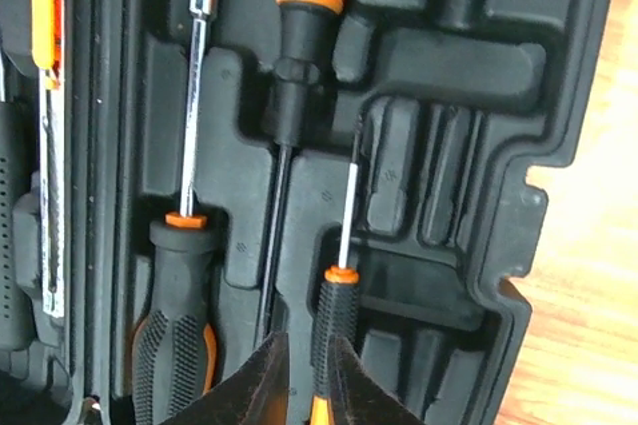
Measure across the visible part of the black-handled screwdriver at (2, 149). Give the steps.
Actual size ≈ 12.6 cm
Endpoints: (0, 34), (7, 348)
Size in pixels = sqrt((7 - 0)^2 + (348 - 34)^2) = 314 px
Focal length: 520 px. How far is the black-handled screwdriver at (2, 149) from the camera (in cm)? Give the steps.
Distance from the camera = focal length * actual size / size in pixels = 520 * 12.6 / 314 = 20.9 cm
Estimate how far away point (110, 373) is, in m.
0.20
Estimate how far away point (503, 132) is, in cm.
15.2
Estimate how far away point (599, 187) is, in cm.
17.4
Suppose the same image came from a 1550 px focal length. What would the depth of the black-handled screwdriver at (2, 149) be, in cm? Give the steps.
Distance from the camera = focal length * actual size / size in pixels = 1550 * 12.6 / 314 = 62.2 cm
